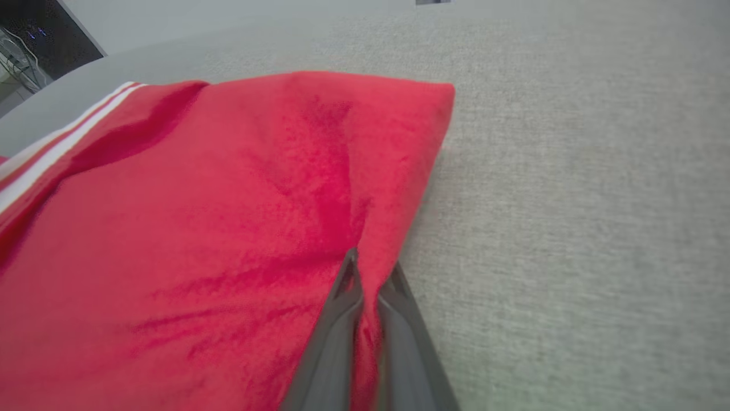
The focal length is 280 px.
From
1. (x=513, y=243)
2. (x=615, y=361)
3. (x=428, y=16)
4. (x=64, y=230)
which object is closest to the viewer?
(x=615, y=361)

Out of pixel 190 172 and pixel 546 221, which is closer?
pixel 546 221

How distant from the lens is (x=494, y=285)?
92 mm

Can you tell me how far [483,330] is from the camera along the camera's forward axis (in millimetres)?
86

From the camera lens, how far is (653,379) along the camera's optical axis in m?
0.071

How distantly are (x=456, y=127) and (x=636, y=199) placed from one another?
0.077 meters

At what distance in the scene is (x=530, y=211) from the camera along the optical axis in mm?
104

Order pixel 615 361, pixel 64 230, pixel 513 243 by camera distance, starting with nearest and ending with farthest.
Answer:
1. pixel 615 361
2. pixel 513 243
3. pixel 64 230

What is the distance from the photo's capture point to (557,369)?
3.03 inches

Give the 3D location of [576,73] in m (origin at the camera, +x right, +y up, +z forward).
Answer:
(0.114, 0.082, 0.146)

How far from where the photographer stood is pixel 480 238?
4.01 inches

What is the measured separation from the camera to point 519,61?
6.33 inches

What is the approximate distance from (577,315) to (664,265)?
3.4cm

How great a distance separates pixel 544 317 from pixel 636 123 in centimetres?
10.3

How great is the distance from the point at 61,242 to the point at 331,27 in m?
0.259

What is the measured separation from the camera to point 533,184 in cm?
11.0

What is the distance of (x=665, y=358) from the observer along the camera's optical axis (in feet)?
0.238

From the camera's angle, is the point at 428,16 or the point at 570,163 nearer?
the point at 570,163

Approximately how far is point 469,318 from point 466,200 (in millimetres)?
47

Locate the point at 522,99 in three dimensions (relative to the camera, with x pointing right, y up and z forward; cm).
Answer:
(8.1, 6.5, 14.0)

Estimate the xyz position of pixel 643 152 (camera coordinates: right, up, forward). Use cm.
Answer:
(11.3, 3.0, 10.9)

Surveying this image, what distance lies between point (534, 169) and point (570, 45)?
11.5cm

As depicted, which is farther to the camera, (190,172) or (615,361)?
(190,172)
